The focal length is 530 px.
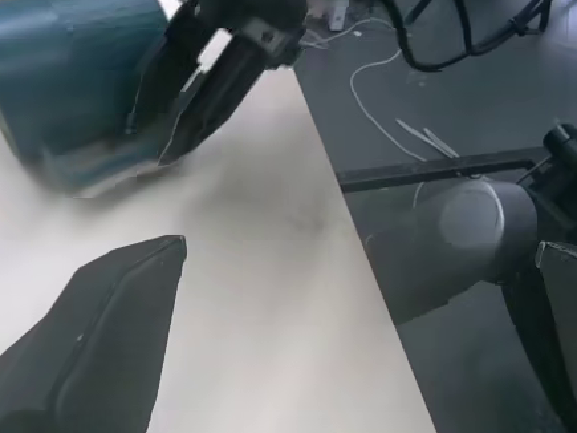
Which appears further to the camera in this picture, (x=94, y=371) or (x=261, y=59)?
(x=261, y=59)

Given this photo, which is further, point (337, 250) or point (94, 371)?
point (337, 250)

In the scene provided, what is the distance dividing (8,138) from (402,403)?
213 mm

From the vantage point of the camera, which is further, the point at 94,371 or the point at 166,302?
the point at 166,302

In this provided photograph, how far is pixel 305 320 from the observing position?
242 millimetres

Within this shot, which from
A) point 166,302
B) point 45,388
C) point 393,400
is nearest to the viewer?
point 45,388

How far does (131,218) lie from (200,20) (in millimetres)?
99

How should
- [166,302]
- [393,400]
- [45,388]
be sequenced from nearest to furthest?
[45,388]
[166,302]
[393,400]

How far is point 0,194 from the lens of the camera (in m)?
0.257

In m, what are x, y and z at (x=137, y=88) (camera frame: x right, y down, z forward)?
(-0.069, -0.059, 0.246)

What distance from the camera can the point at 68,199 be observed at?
0.261m

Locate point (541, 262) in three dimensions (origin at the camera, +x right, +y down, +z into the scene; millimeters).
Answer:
(50, 9, 99)

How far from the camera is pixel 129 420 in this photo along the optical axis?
0.074m

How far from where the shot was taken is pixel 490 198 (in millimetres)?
465

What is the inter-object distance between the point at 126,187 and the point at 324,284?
11.2cm

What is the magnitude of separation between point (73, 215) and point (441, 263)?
1.150ft

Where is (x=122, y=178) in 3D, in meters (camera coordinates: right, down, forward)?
(-0.080, -0.018, 0.261)

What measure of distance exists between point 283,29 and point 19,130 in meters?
0.125

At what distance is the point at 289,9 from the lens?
220 mm

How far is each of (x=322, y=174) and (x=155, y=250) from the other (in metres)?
0.212

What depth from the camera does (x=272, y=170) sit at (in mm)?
292

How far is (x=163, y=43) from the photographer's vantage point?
0.765 feet

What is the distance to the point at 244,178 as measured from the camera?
28.7cm
